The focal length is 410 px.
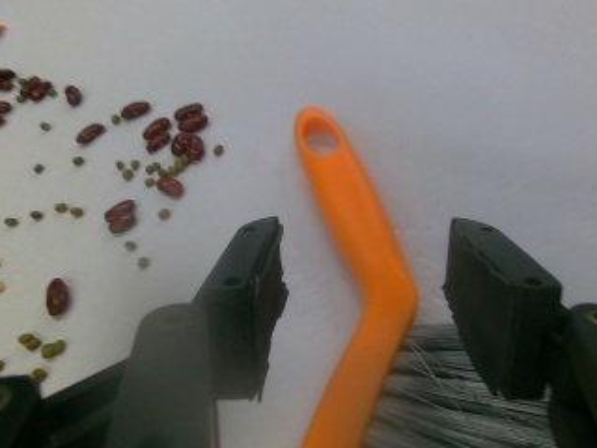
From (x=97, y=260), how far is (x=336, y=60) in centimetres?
16.4

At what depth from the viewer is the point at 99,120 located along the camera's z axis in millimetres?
240

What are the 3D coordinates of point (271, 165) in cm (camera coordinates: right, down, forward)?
(-1.3, -2.9, 19.9)

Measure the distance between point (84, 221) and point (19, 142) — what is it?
83 mm

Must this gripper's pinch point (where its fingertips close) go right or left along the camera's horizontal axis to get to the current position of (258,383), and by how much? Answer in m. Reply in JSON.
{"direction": "left", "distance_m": 0.025}

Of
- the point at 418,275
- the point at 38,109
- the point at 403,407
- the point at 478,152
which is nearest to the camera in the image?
the point at 403,407

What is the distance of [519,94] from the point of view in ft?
0.647

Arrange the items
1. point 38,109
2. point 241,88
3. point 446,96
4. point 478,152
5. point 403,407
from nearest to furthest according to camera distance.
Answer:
point 403,407, point 478,152, point 446,96, point 241,88, point 38,109

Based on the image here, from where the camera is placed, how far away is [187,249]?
18.1cm

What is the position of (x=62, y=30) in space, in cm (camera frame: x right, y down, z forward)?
(-16.8, -13.9, 30.2)

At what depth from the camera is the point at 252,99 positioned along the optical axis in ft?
0.747

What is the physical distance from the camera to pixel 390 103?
0.685 feet

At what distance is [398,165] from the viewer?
186mm

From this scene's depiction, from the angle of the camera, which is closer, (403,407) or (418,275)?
(403,407)

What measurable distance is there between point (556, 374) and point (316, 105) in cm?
17.9

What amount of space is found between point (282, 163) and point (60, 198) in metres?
0.113

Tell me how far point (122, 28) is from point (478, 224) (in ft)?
0.959

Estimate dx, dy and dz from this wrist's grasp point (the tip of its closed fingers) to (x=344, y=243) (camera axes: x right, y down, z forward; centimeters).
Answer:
(0.1, 0.2, 5.2)

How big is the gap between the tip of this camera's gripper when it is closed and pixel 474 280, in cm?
3.7

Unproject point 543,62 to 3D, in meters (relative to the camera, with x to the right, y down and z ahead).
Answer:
(0.131, -0.086, 0.206)

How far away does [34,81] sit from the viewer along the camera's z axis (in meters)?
0.267

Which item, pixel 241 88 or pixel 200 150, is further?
pixel 241 88

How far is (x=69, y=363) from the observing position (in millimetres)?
162

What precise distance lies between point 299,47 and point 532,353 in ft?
0.738

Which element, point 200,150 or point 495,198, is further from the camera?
point 200,150

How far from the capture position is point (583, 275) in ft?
0.472

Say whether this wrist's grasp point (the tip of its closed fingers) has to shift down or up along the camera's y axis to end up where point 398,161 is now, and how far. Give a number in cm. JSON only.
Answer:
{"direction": "up", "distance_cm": 3.6}
